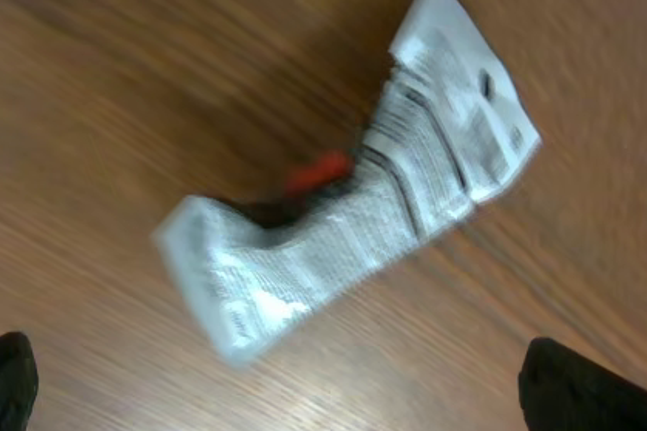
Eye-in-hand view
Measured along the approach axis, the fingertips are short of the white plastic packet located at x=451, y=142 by 0.08 meters.
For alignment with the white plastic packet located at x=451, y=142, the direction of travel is right.
